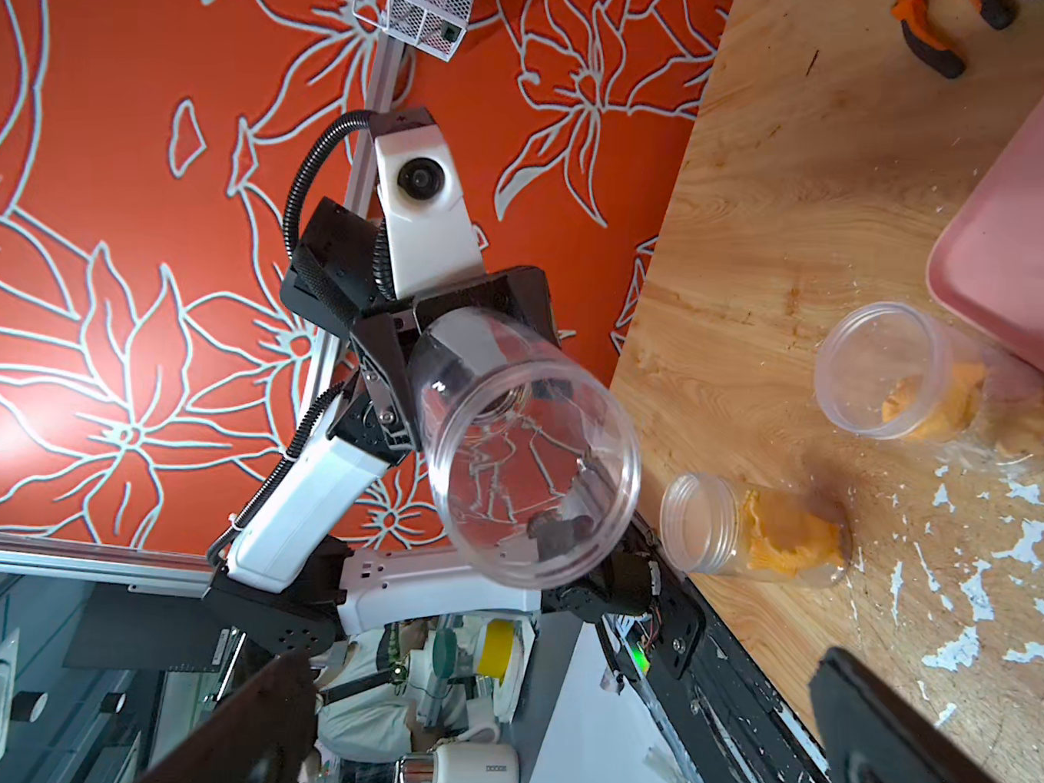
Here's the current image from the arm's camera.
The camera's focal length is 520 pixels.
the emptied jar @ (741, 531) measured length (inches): 5.6
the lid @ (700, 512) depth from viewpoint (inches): 13.7
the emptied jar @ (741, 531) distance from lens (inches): 13.7
